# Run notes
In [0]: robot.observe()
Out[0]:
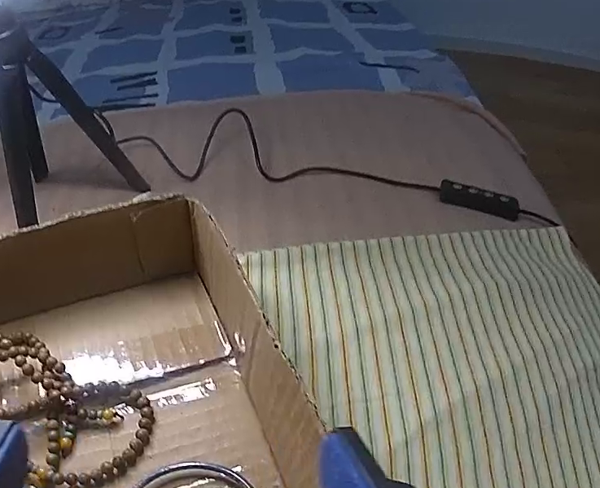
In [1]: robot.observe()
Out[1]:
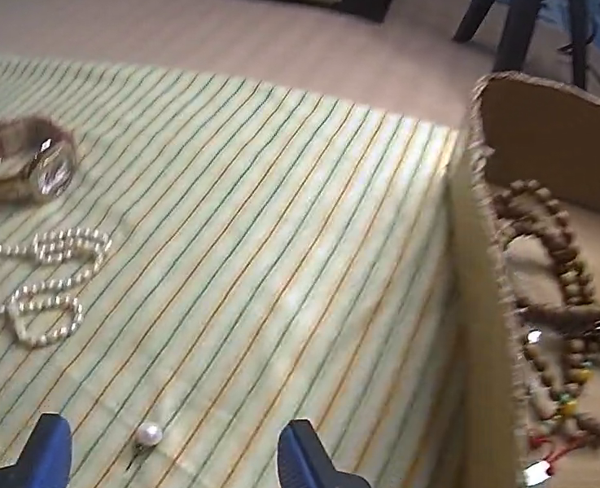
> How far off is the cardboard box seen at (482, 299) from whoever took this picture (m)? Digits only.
0.160
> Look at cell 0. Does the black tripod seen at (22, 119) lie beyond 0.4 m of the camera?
no
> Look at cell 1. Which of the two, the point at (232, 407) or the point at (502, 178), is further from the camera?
point at (502, 178)
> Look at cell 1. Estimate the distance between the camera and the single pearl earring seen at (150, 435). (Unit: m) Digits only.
0.155
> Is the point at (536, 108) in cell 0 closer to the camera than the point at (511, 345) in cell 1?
no
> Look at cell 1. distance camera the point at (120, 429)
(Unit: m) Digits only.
0.159
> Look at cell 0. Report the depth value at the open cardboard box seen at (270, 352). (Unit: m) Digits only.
0.221
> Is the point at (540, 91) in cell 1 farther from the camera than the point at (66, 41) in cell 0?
no
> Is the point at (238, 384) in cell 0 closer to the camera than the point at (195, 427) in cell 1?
no
